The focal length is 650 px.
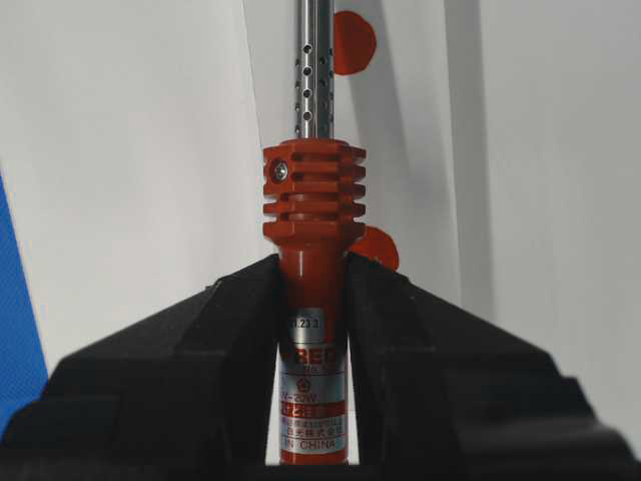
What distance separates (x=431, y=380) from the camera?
0.260ft

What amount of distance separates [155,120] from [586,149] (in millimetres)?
141

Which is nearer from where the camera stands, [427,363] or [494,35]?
[427,363]

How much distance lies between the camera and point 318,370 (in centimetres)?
14.6

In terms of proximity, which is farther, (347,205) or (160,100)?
(160,100)

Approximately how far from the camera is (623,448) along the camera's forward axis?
6.7cm

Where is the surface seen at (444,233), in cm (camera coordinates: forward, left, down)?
(19.5, -3.8, -0.5)

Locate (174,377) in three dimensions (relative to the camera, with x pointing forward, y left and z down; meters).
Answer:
(0.080, 0.017, 0.016)

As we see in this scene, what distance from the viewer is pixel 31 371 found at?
23.5cm

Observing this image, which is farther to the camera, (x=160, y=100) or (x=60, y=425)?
(x=160, y=100)

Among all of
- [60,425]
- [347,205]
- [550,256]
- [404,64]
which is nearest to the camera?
[60,425]

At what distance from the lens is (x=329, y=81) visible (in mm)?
155

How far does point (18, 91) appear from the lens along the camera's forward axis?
0.21 m

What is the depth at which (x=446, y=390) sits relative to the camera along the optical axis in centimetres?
7.7

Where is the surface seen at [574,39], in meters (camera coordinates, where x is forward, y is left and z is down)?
(0.206, -0.082, -0.066)

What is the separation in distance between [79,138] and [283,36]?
0.08 m

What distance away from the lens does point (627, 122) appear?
0.21m

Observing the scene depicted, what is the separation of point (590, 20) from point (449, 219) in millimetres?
79

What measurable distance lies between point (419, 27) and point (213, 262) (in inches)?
3.95

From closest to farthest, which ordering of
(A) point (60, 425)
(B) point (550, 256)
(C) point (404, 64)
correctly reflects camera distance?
(A) point (60, 425) → (C) point (404, 64) → (B) point (550, 256)

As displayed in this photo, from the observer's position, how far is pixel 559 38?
8.09 inches

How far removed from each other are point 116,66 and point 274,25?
0.06 metres

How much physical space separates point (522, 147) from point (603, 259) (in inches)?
1.86
